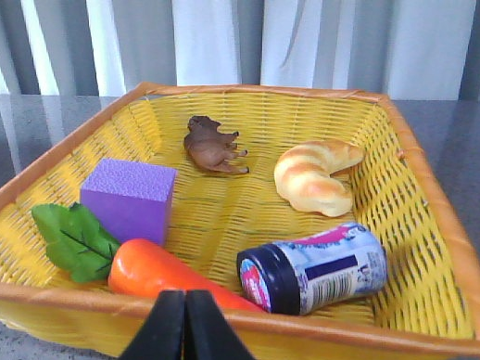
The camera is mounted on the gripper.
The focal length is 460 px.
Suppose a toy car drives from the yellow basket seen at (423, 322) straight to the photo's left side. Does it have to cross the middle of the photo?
Yes.
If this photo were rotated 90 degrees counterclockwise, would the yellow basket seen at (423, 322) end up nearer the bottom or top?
Top.
